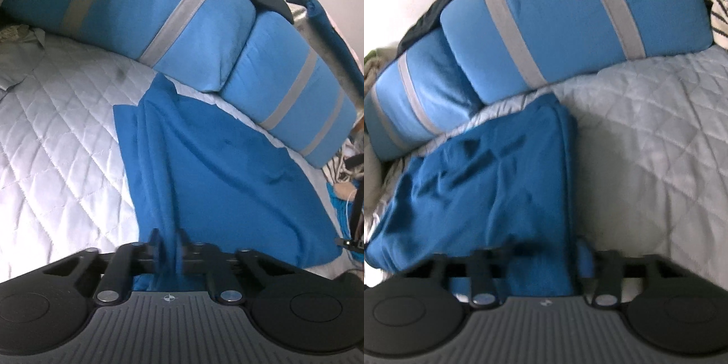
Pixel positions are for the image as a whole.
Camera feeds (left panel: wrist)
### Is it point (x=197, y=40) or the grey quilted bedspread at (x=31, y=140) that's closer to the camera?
grey quilted bedspread at (x=31, y=140)

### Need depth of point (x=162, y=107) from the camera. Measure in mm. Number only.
280

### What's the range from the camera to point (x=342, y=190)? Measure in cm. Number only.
67.5

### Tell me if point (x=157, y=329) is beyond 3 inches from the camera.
No.

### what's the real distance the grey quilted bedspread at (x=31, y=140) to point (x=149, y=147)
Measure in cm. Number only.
13.6

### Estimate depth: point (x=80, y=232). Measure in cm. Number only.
16.5

